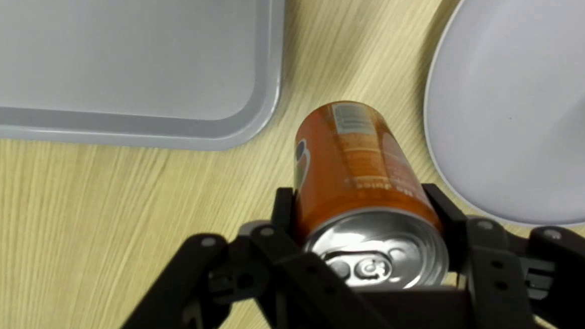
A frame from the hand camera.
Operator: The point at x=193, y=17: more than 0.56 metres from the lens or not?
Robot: no
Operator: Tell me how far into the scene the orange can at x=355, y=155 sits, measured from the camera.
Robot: roughly 14.9 centimetres
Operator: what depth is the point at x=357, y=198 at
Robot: roughly 12.7 centimetres
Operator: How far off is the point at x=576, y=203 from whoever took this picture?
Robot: roughly 33.2 centimetres
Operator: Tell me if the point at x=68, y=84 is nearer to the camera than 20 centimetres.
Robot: no
